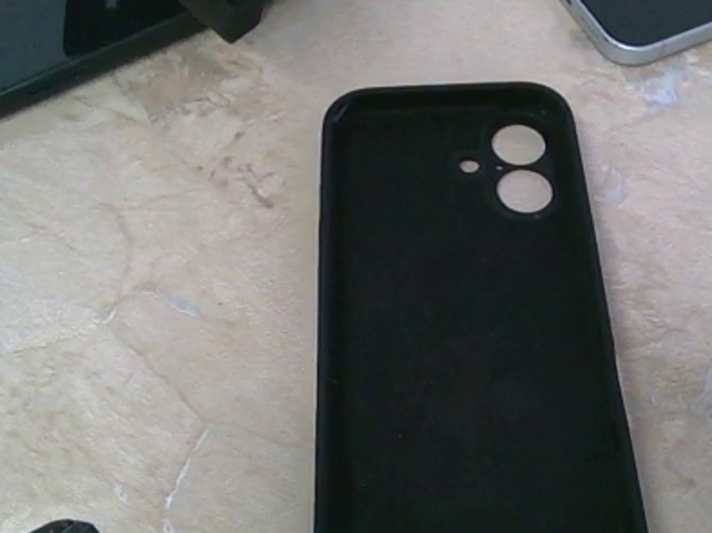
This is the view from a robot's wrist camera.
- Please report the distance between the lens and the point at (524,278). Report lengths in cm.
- 19.6 cm
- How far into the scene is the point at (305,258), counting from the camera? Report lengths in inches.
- 8.1 in
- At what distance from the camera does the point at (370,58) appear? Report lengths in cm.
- 24.3 cm
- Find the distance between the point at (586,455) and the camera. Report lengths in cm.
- 17.0 cm
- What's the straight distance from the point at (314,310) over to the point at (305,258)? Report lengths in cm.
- 1.7 cm
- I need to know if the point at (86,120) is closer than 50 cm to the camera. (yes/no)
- yes
